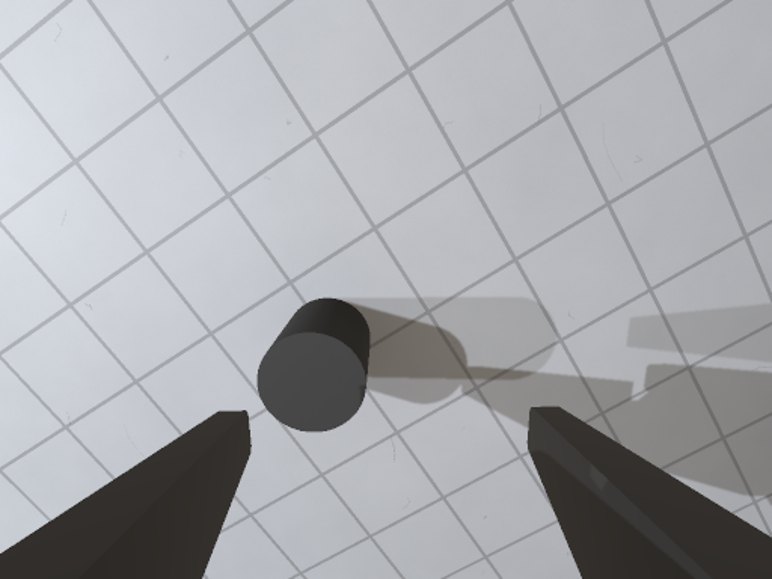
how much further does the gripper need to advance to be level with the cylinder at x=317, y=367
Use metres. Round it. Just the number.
0.03
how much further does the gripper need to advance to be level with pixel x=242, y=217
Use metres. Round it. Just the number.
0.08
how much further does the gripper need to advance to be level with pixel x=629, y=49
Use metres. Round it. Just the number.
0.08
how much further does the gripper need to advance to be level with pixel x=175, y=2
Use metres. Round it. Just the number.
0.08
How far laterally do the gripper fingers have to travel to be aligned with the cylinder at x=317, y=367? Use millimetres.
25 to the left
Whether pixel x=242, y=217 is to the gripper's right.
no
